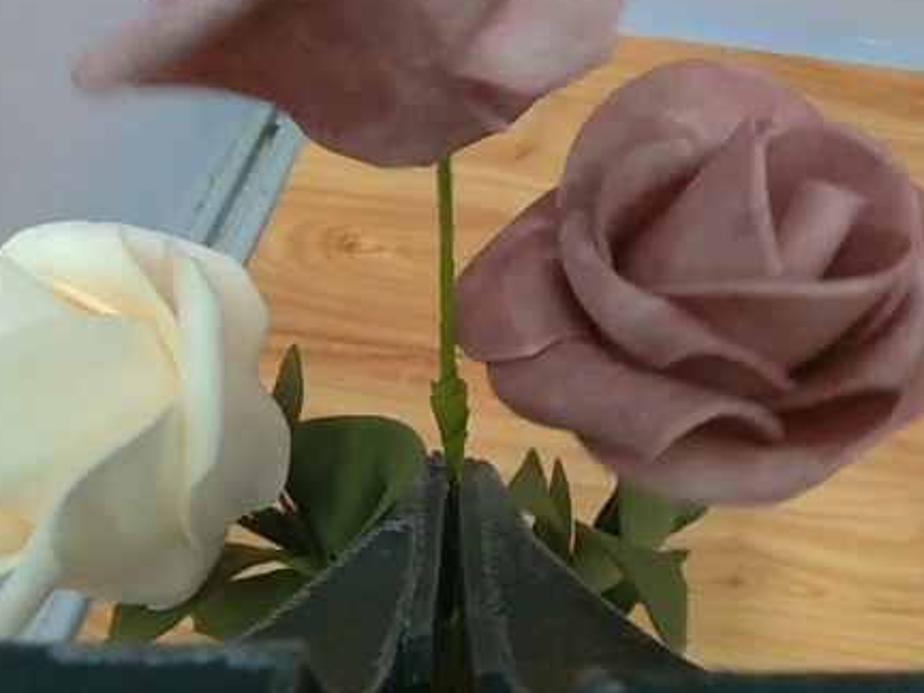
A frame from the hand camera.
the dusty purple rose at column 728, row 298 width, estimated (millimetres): 44
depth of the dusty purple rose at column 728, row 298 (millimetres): 91
